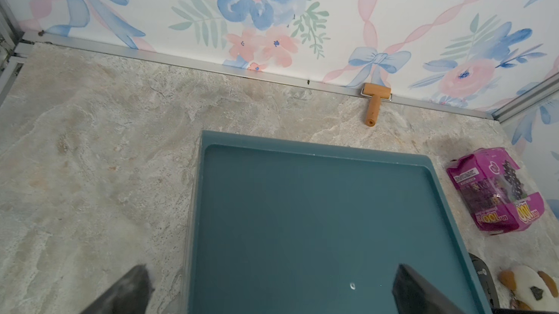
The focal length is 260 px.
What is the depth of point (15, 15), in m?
0.408
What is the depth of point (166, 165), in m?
0.374
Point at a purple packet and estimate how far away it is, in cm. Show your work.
Location: (493, 190)
Opposite edges: (466, 208), (519, 178)
Size in the image = √((519 - 466)² + (208 - 178)²) = 61 px
Actual size ≈ 12.1 cm
Distance from the camera = focal length × actual size / size in the image = 260 × 12.1 / 61 = 51.6 cm
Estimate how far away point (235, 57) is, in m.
0.518
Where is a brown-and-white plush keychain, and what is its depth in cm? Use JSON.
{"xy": [525, 282], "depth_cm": 44.9}
